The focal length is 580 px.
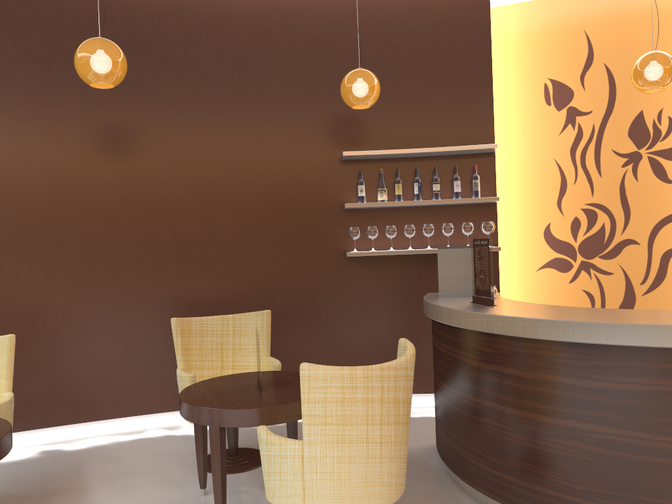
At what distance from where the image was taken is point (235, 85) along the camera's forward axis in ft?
16.8

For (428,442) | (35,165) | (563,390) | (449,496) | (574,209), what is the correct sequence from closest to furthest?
(563,390) < (449,496) < (428,442) < (35,165) < (574,209)

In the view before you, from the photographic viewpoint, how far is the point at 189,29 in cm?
503

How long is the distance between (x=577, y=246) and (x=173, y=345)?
3880 millimetres

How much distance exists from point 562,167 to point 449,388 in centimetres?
311

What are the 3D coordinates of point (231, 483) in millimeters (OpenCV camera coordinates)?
(-665, 1469, 3695)

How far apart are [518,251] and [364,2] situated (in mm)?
2801

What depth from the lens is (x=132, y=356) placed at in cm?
491

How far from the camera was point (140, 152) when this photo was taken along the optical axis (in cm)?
492

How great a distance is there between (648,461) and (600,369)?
43 centimetres

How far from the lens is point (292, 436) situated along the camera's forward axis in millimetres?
3726

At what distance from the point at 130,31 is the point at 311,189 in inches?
79.2

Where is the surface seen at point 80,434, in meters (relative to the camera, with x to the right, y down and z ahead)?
(-2.11, 1.51, 4.81)

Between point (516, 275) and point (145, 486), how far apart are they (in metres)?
3.92

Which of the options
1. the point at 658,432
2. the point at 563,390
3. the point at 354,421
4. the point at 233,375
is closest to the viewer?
the point at 354,421

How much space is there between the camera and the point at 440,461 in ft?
12.9

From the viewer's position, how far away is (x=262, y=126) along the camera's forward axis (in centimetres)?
516

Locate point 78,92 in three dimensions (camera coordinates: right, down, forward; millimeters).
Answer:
(-2107, -1302, 4761)

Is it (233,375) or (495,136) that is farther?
(495,136)

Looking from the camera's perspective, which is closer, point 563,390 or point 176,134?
point 563,390

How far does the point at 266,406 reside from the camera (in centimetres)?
297

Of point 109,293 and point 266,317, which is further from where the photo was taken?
point 109,293

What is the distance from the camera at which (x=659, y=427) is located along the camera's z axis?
100.0 inches
